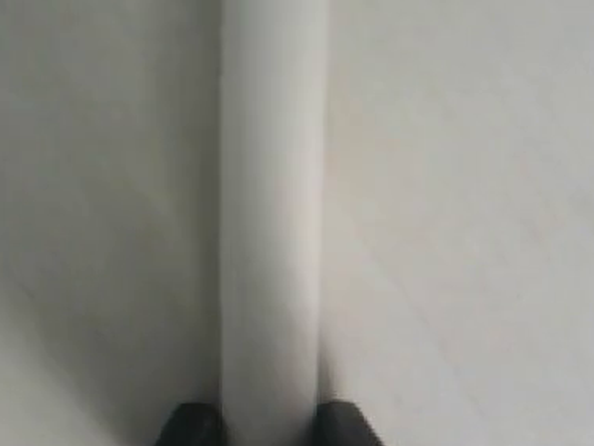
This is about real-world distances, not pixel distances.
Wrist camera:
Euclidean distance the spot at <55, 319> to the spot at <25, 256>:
0.011 m
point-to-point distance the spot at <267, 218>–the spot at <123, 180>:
0.024 m
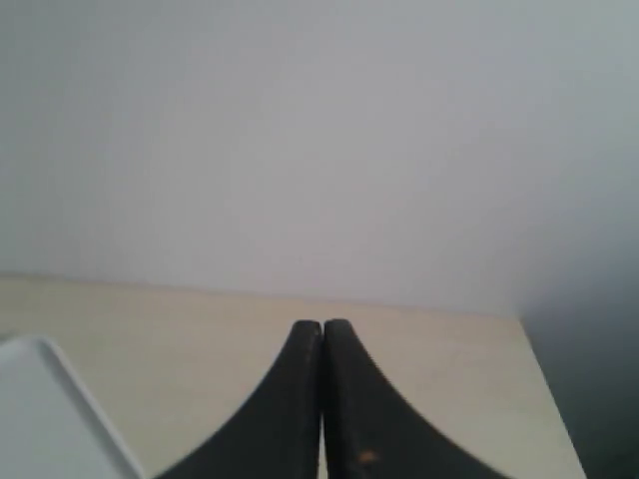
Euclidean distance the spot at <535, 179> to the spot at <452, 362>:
0.250 m
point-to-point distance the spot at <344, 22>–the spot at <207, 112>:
0.144 m
